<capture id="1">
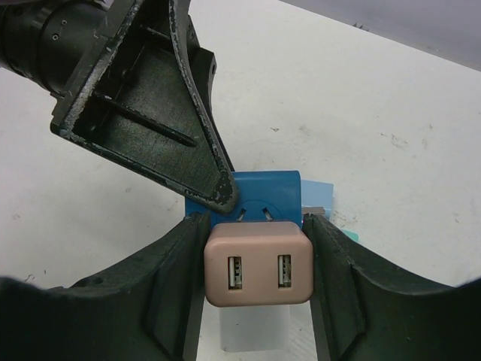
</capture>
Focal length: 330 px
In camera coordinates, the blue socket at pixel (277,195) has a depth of 16.2 cm.
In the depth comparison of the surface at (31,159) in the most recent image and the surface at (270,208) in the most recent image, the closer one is the surface at (270,208) in the most recent image.
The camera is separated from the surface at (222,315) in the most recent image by 30.4 cm.
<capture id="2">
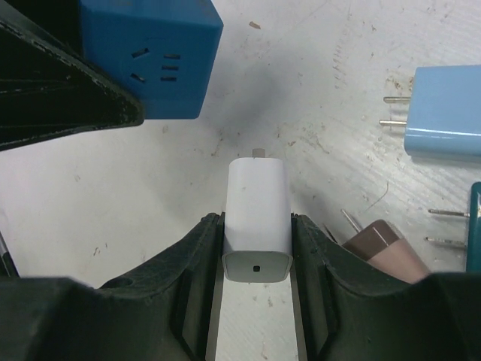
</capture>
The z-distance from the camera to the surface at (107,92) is 14.9 cm.
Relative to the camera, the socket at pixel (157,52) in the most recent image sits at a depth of 14.9 cm.
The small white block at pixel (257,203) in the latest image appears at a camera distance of 12.7 cm.
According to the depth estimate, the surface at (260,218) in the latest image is 12.3 cm from the camera.
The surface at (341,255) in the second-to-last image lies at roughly 9.0 cm from the camera.
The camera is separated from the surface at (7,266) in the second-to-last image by 35.3 cm.
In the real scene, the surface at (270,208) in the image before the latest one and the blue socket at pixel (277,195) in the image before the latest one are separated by 0.7 cm, point to point.
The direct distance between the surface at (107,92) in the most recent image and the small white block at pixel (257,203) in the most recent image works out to 8.4 cm.
